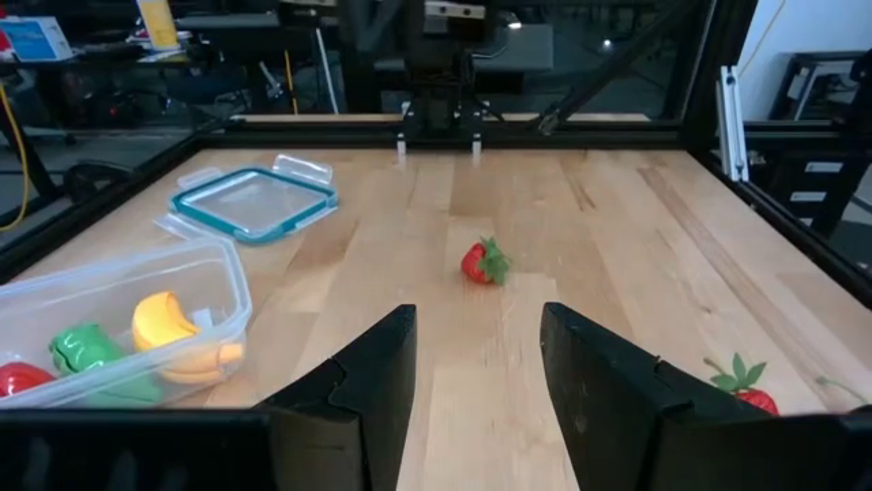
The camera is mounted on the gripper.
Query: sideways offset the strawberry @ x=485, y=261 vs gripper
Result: right by 1.0 inches
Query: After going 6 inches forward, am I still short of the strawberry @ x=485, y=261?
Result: yes
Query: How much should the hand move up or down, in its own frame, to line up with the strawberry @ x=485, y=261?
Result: down by 2.9 inches
